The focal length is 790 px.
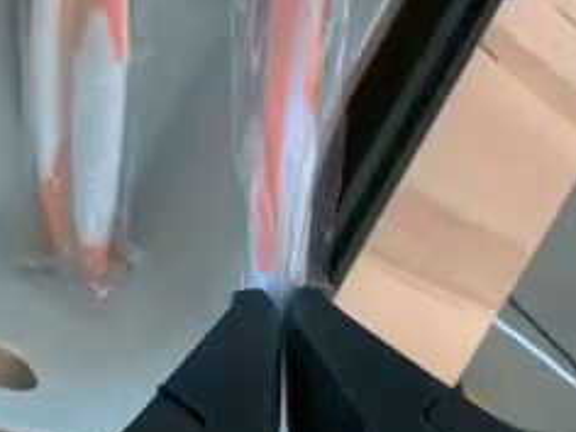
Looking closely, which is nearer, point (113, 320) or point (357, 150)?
point (113, 320)

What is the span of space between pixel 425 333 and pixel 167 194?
0.146 m

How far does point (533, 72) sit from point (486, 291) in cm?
9.5

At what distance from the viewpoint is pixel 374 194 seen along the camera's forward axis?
266 millimetres

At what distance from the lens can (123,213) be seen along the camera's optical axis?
228 mm

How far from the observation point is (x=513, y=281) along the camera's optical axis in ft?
1.166

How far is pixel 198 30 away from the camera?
223 mm

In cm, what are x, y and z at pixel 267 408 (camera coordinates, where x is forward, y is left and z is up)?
(7.2, 0.2, -1.7)

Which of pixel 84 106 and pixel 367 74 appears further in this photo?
pixel 367 74

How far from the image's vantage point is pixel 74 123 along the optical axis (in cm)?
20.5

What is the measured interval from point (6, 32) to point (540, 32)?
20.1 centimetres

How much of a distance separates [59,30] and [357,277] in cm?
15.1

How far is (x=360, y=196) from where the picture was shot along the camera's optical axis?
10.38 inches

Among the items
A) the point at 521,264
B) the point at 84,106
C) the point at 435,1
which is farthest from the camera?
the point at 521,264

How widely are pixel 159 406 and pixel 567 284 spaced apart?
2.028 m

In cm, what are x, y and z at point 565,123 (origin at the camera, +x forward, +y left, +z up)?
(33.5, -11.3, 3.8)

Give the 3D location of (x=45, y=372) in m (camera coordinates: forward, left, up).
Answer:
(0.220, 0.069, -0.044)

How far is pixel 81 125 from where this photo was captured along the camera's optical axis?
0.205 m

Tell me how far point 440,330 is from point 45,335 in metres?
0.177

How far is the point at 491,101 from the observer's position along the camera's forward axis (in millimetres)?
306

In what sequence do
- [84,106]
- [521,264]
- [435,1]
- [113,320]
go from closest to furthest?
[84,106] → [113,320] → [435,1] → [521,264]

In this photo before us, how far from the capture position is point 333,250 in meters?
0.266

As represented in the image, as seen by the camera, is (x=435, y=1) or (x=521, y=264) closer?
(x=435, y=1)
